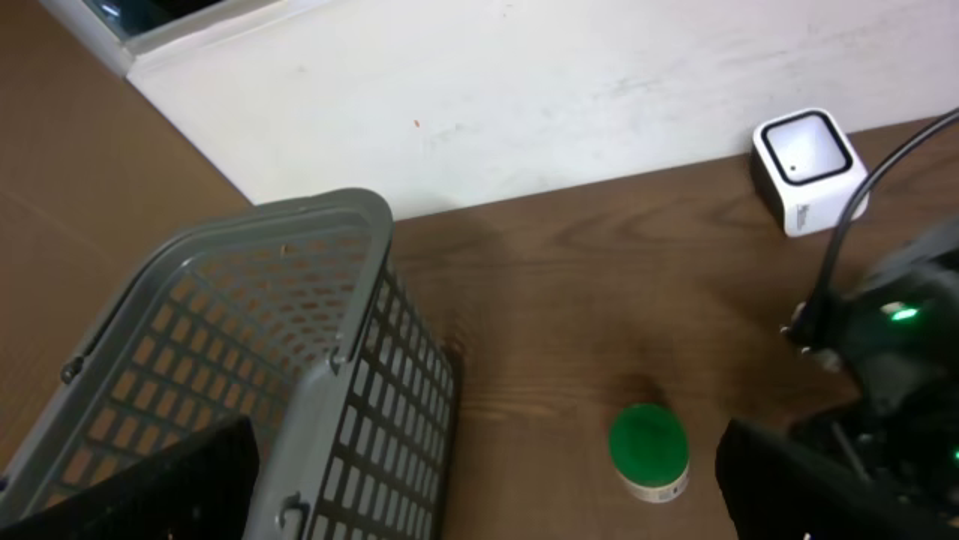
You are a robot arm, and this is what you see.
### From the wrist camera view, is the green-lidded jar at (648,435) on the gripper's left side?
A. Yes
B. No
B

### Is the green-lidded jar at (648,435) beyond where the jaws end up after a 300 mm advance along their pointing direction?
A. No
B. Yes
A

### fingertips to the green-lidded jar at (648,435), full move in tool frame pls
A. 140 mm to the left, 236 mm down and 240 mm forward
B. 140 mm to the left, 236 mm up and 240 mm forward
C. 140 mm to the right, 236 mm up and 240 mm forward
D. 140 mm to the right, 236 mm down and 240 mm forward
D

